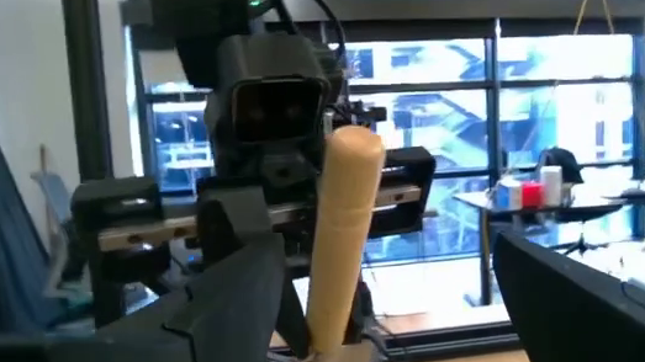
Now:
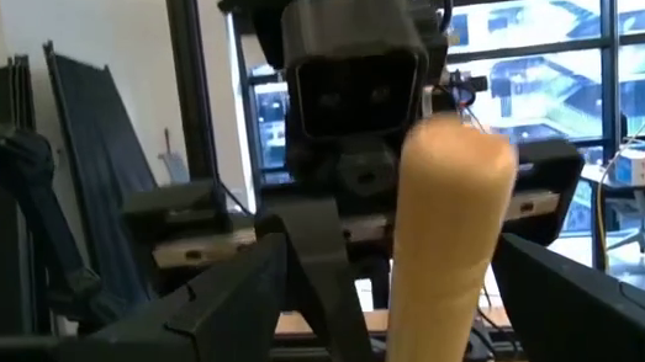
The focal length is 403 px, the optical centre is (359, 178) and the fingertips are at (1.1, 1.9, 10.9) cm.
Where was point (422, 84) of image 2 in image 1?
[325, 107]
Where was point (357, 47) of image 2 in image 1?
[278, 75]
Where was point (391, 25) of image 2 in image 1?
[302, 61]
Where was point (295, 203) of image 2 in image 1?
[231, 191]
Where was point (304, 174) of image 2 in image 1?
[233, 170]
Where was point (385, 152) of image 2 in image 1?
[297, 153]
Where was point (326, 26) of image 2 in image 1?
[254, 58]
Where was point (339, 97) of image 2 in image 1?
[263, 112]
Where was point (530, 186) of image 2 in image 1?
[402, 182]
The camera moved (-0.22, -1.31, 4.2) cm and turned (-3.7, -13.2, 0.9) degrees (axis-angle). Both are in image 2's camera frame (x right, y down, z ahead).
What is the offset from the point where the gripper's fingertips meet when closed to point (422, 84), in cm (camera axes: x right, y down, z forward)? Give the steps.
Same point in image 1: (325, 107)
Lens distortion: small
Without the rotation = (325, 107) rotated by (3.7, 13.2, -0.9) degrees = (417, 79)
Disparity in x = 417 - 422 = -5 px, too small to triangulate
Depth by eye ≈ 15.6 cm
Right of the camera = (x - centre x) × depth / focal length = (422 - 359) × 15.6 / 403 = 2.4 cm
Down from the camera = (y - centre y) × depth / focal length = (84 - 178) × 15.6 / 403 = -3.6 cm
Offset = (right, down, depth) - fingertips = (2.4, -3.6, 15.6) - (1.1, 1.9, 10.9) = (1.3, -5.5, 4.7) cm
Between the fingers? no
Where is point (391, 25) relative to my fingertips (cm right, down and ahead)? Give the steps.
Same point in image 1: (302, 61)
Lens distortion: small
Without the rotation = (302, 61) rotated by (3.7, 13.2, -0.9) degrees = (393, 33)
Disparity in y = 33 - 25 = 8 px, too small to triangulate
Depth by eye ≈ 14.1 cm
Right of the camera = (x - centre x) × depth / focal length = (391 - 359) × 14.1 / 403 = 1.1 cm
Down from the camera = (y - centre y) × depth / focal length = (25 - 178) × 14.1 / 403 = -5.4 cm
Offset = (right, down, depth) - fingertips = (1.1, -5.4, 14.1) - (1.1, 1.9, 10.9) = (0.0, -7.3, 3.2) cm
Between the fingers? no
